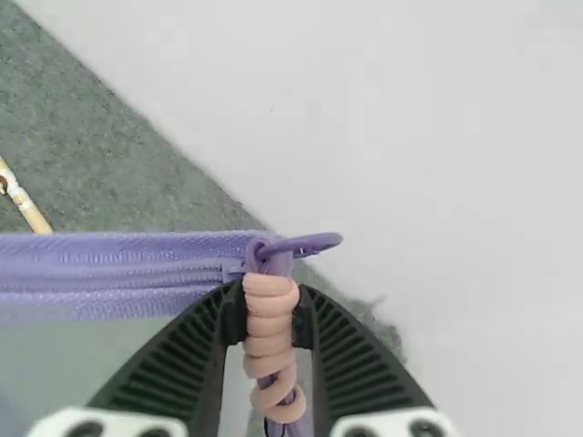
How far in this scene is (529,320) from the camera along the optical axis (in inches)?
21.25

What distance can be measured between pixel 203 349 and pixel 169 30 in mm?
357

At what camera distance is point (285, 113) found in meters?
0.408

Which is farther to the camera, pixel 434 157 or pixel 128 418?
pixel 434 157

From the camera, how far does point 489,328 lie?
0.569 m

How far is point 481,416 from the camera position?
61.1cm

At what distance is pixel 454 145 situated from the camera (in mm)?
389

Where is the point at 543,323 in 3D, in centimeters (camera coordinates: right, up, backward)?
(30.8, -13.2, -52.3)

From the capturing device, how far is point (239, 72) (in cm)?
38.9

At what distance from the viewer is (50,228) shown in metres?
0.346

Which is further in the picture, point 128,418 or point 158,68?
point 158,68

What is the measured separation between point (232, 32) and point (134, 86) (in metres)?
0.132

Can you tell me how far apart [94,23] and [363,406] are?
42.8 cm

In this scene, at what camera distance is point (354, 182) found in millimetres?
450

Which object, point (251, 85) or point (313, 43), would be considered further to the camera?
point (251, 85)

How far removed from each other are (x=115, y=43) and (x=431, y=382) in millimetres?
620

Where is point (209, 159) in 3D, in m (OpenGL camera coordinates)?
(-0.106, 0.069, -0.476)

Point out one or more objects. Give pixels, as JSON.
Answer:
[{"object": "coiled peach cord", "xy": [270, 350]}, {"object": "purple zip", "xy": [119, 263]}]
